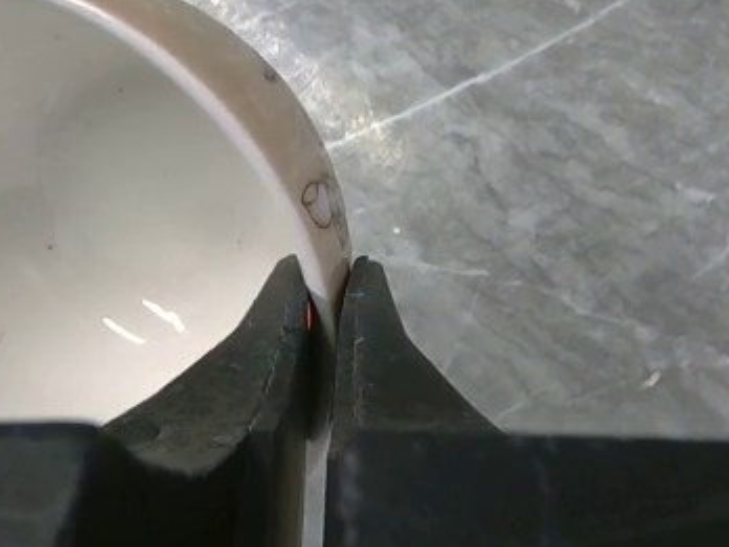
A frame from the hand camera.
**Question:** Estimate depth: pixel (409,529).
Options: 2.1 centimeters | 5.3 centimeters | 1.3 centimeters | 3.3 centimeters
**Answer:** 3.3 centimeters

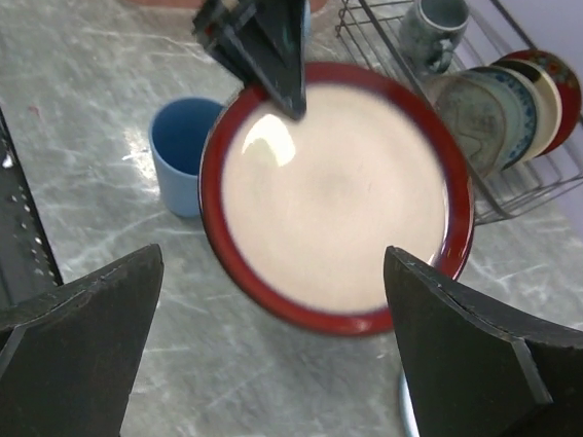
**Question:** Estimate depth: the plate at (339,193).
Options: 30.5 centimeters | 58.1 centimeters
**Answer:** 30.5 centimeters

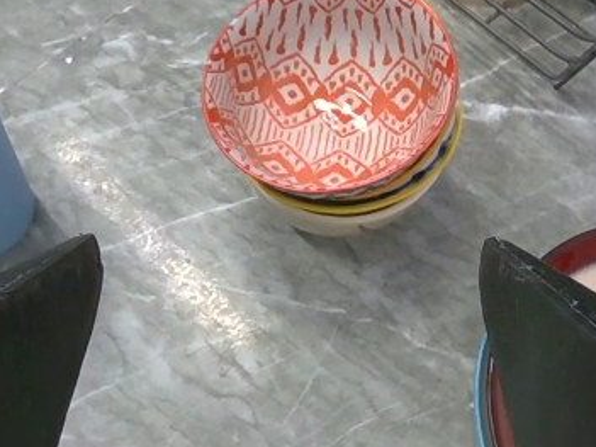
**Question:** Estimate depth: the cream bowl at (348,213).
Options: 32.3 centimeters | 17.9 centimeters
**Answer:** 32.3 centimeters

